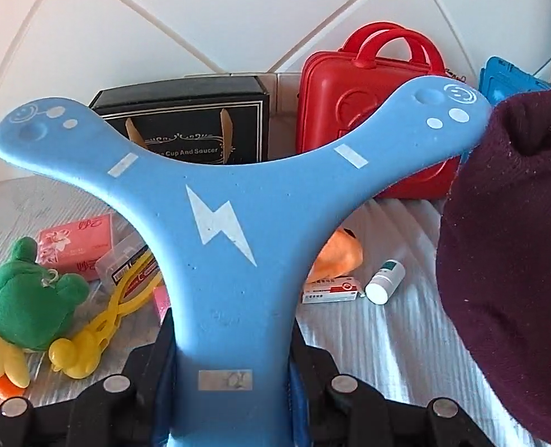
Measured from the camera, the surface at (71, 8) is 0.42 metres away.
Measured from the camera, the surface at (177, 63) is 0.53 metres away.
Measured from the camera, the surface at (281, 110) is 0.61 metres away.
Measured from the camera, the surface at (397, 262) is 0.43 metres away.
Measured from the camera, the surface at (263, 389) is 0.09 metres away.
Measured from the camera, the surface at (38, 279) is 0.30 metres away.
